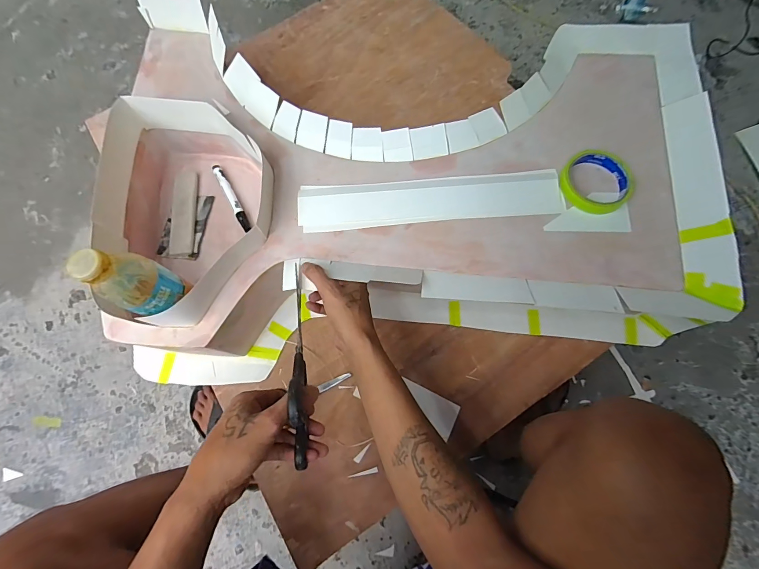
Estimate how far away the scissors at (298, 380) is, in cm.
39.3
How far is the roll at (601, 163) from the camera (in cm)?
46.5
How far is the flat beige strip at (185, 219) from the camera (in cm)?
58.2
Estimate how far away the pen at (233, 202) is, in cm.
58.6
